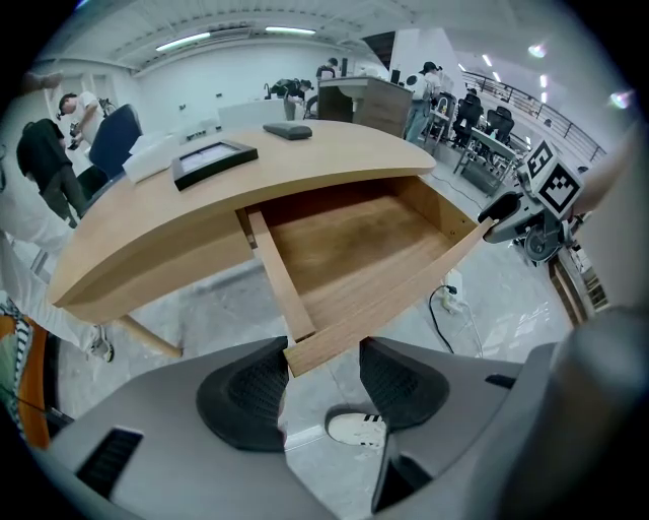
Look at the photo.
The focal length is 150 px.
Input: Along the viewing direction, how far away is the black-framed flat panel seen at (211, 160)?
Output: 14.3cm
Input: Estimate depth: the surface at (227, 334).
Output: 42.5cm
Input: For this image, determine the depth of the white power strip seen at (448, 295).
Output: 52.3cm
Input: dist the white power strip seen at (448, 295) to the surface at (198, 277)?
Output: 79.9cm
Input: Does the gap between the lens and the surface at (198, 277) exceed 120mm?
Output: yes
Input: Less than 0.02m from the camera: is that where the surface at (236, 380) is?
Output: no
